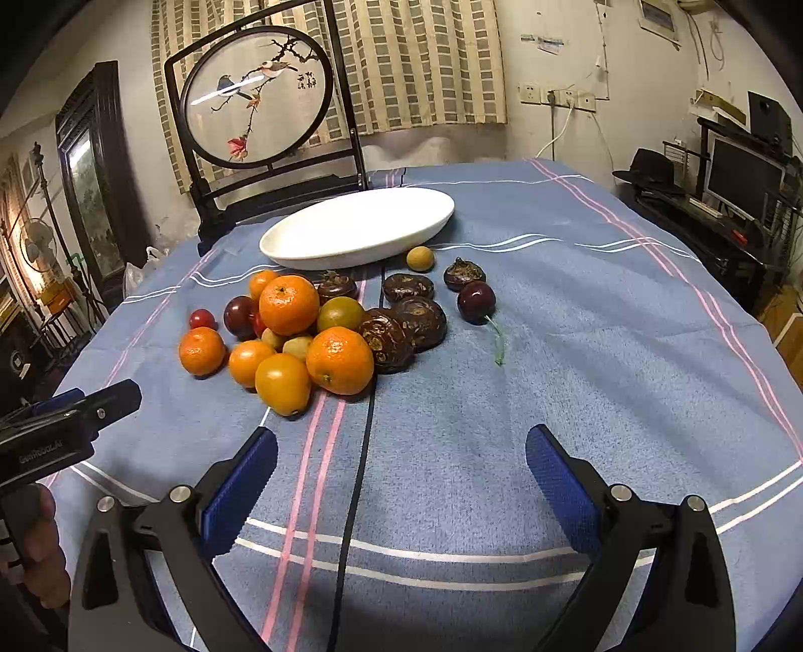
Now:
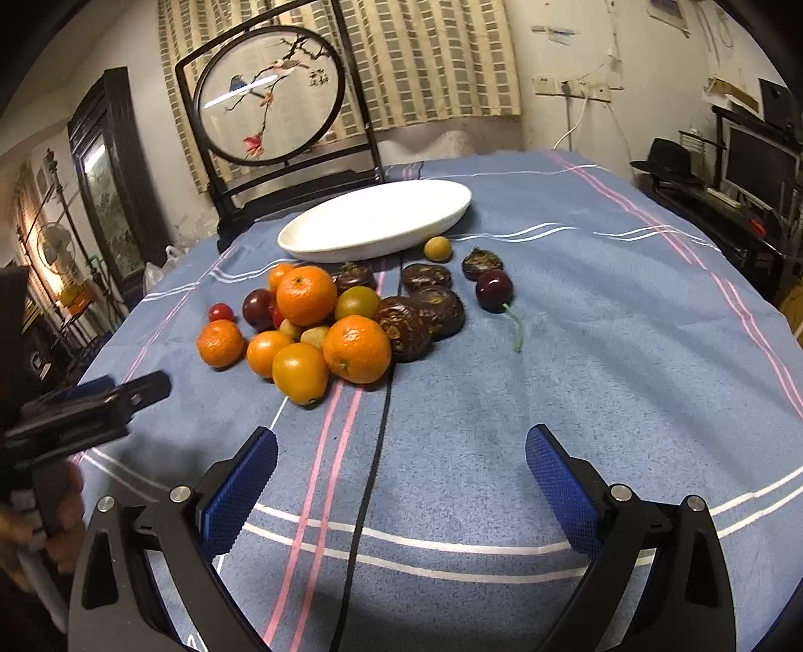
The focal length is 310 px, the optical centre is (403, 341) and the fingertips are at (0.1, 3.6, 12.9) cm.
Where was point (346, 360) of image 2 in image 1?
[329, 372]
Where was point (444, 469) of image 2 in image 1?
[429, 481]
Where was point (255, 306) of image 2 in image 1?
[237, 314]
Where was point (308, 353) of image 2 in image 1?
[291, 364]
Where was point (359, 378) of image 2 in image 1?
[342, 390]
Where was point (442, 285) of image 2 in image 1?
[424, 296]
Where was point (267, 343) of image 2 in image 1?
[250, 353]
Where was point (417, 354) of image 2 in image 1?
[400, 366]
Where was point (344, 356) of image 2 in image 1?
[327, 367]
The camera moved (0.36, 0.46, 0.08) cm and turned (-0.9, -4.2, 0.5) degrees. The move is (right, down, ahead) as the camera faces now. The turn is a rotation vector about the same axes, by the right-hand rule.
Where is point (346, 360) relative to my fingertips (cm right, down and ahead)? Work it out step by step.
Same point in image 1: (329, 372)
Lens distortion: small
Corrected for the turn = (329, 372) rotated by (0.9, 4.2, -0.5) degrees = (353, 367)
Parallax in x = 353 - 346 = 7 px, too small to triangulate
Estimated depth ≈ 18.0 cm
Right of the camera = (x - centre x) * depth / focal length = (346 - 403) * 18.0 / 310 = -3.3 cm
Down from the camera = (y - centre y) * depth / focal length = (360 - 341) * 18.0 / 310 = 1.1 cm
Offset = (right, down, depth) - fingertips = (-3.3, 1.1, 18.0) - (0.1, 3.6, 12.9) = (-3.4, -2.5, 5.1) cm
Between the fingers? no
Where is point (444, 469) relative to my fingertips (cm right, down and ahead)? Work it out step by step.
Same point in image 1: (429, 481)
Lens distortion: small
Corrected for the turn = (429, 481) rotated by (0.9, 4.2, -0.5) degrees = (453, 476)
Parallax in x = 453 - 444 = 9 px, too small to triangulate
Estimated depth ≈ 14.0 cm
Right of the camera ≈ 2.0 cm
Down from the camera ≈ 6.2 cm
Offset = (right, down, depth) - fingertips = (2.0, 6.2, 14.0) - (0.1, 3.6, 12.9) = (1.9, 2.6, 1.1) cm
Between the fingers? no
